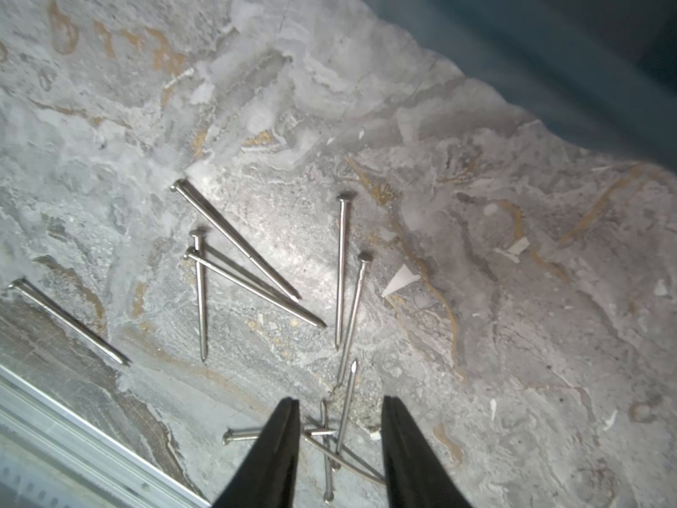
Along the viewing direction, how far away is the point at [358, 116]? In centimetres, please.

Approx. 10.9 centimetres

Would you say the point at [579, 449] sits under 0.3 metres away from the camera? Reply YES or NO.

YES

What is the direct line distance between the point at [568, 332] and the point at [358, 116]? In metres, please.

Approx. 0.127 metres

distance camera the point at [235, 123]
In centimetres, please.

Approx. 11.8 centimetres

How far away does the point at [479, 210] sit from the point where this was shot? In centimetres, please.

Approx. 11.3 centimetres

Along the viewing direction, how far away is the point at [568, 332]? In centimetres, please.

Approx. 12.4 centimetres

